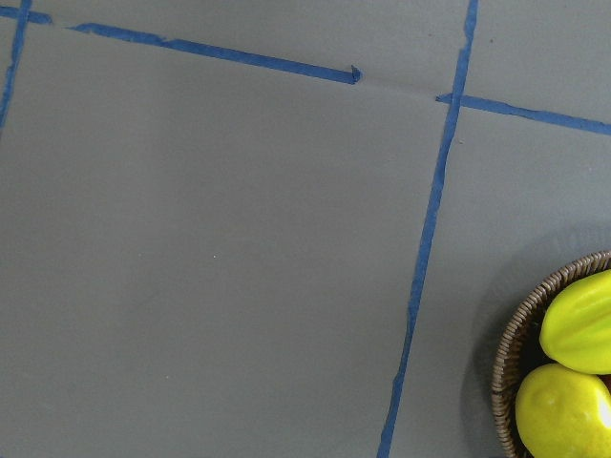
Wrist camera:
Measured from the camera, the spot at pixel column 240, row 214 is 394mm away.
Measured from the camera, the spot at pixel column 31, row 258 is 395mm away.
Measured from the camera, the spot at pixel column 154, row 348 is 394mm away.
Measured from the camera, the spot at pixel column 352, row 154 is 393mm away.
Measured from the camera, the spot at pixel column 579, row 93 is 392mm away.
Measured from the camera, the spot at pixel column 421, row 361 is 391mm away.
